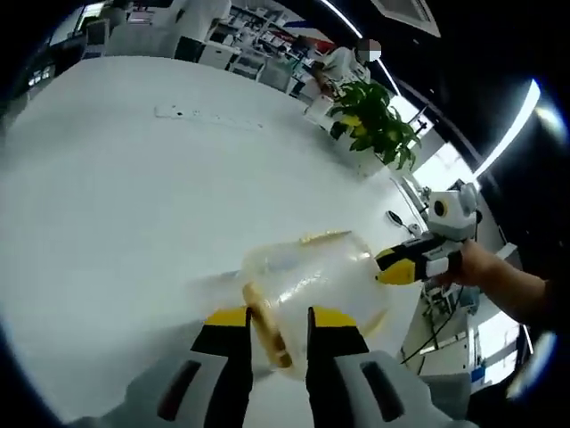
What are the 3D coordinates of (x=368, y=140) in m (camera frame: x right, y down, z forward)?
(0.281, -0.263, 0.531)

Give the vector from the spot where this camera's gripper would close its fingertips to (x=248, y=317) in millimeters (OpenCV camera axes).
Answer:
(-17, 4, -30)

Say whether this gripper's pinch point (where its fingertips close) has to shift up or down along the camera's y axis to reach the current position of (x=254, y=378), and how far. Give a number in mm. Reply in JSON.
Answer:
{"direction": "down", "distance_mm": 97}

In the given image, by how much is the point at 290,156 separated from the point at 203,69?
1.904 ft

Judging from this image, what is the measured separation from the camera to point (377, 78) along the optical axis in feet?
14.433

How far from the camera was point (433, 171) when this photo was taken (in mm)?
3969

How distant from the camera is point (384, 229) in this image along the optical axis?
0.524 m

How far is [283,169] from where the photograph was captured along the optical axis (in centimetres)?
36.8

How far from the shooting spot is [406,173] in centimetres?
431.7

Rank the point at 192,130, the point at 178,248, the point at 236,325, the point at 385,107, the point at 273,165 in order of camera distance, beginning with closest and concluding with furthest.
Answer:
1. the point at 236,325
2. the point at 178,248
3. the point at 192,130
4. the point at 273,165
5. the point at 385,107

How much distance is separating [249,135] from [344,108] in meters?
0.415

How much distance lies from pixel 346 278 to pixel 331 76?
1524mm

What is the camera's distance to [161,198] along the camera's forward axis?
0.184 meters

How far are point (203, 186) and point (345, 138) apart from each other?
58.1 cm

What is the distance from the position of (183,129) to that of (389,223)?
66.0 cm

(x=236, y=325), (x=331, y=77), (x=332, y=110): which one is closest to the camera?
(x=236, y=325)

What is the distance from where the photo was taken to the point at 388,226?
566 millimetres

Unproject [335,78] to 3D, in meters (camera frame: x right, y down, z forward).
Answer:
(0.406, -1.091, 1.097)

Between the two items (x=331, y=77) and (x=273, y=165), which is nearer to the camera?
(x=273, y=165)

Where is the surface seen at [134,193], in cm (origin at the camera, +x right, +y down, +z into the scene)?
(-16.8, -3.2, 16.4)

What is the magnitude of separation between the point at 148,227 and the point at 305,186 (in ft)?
0.978

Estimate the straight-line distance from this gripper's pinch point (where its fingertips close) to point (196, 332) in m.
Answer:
0.087

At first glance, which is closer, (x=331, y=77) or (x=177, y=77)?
(x=177, y=77)

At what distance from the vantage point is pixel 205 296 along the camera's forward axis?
0.158 m

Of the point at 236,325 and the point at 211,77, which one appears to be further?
the point at 211,77

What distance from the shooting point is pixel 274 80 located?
195.8 cm

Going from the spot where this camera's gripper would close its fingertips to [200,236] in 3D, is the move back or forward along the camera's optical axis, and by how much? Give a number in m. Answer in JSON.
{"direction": "forward", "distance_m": 0.066}
